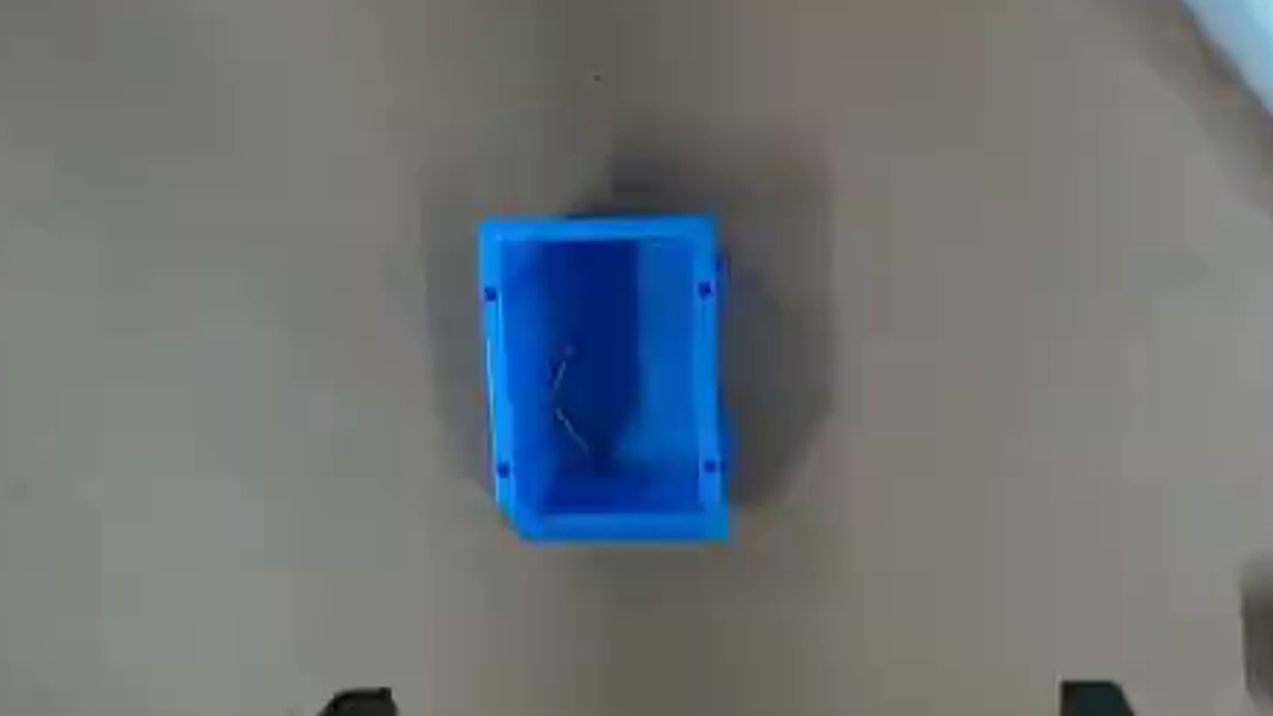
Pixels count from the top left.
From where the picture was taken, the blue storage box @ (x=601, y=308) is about 61.8 centimetres away.
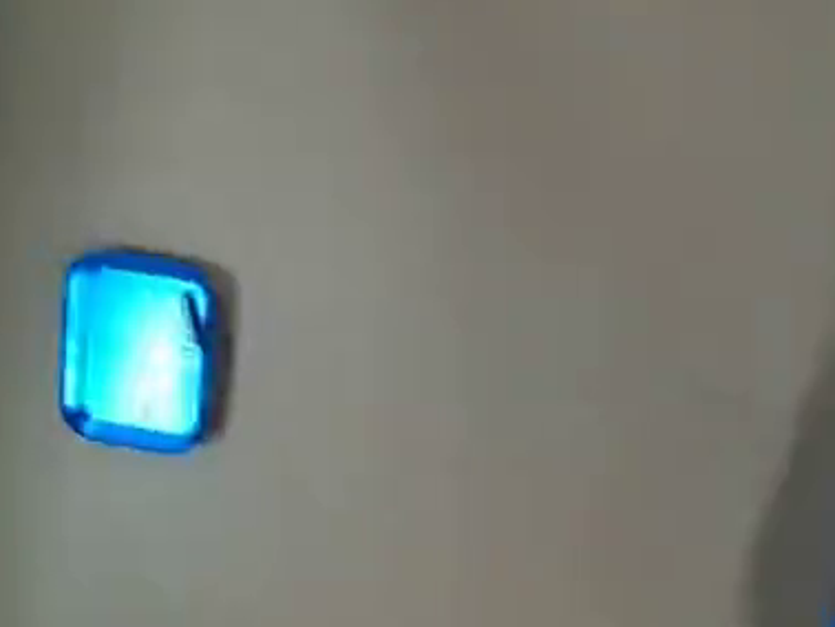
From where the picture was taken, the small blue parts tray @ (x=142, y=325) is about 47.6 centimetres away.
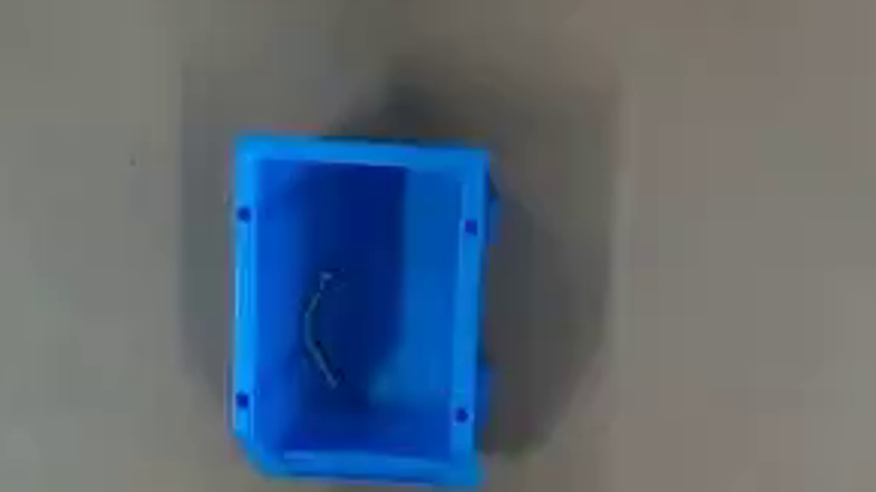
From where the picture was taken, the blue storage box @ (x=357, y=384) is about 61.8 centimetres away.
